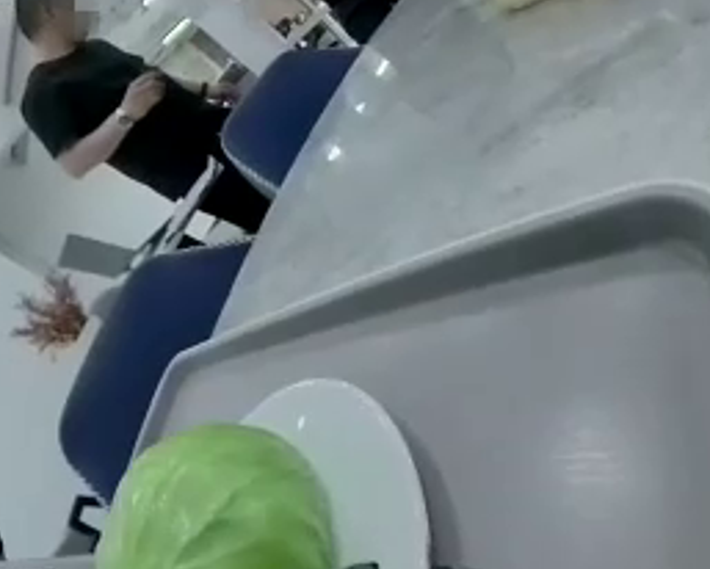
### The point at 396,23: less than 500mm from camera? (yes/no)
No.

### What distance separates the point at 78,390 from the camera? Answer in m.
Roughly 0.430m.

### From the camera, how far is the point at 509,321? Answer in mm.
Roughly 137mm.

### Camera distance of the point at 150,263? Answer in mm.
Roughly 543mm.

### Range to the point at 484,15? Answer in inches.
Roughly 14.8in.

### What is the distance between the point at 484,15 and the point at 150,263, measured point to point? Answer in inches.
Roughly 19.1in.

